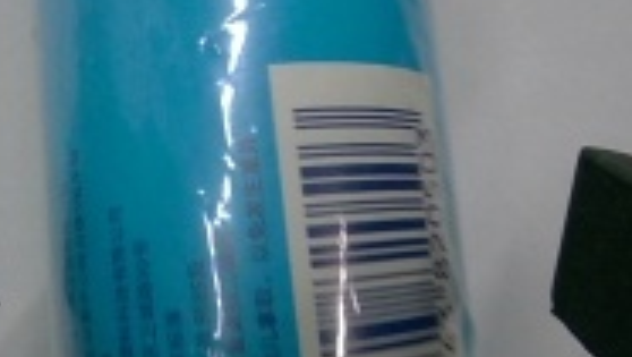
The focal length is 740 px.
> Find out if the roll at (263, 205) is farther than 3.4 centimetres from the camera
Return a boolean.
true
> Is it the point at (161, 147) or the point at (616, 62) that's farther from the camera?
the point at (616, 62)
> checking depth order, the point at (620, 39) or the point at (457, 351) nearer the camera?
the point at (457, 351)
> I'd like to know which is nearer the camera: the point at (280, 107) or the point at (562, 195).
the point at (280, 107)
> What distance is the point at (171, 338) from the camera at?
8.0 centimetres
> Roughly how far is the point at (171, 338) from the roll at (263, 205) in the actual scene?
1.8 centimetres
